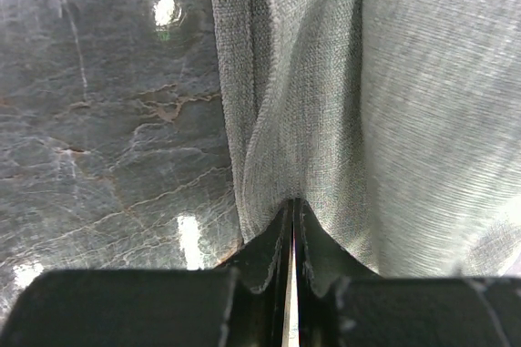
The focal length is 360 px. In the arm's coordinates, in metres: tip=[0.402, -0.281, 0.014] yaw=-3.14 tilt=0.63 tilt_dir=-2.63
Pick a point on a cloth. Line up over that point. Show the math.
Cloth: at (402, 81)
Spot straight below the gripper: (291, 207)
Error right in the picture ≈ 0.029 m
Error up in the picture ≈ 0.057 m
Picture right, in the arm's axes = (cos(yaw), sin(yaw)) = (cos(-3.14), sin(-3.14)) = (-1.000, -0.002)
Picture up, in the arm's axes = (-sin(yaw), cos(yaw)) = (0.002, -1.000)
Move = error right * picture right + error up * picture up = 0.029 * (-1.000, -0.002) + 0.057 * (0.002, -1.000) = (-0.029, -0.057) m
New position = tip + move = (0.402, -0.281) + (-0.029, -0.057) = (0.373, -0.338) m
Distance to move = sqrt((-0.029)^2 + (-0.057)^2) = 0.064 m
Lined up before moving (within 0.02 m)? 0.064 >= 0.02, so no
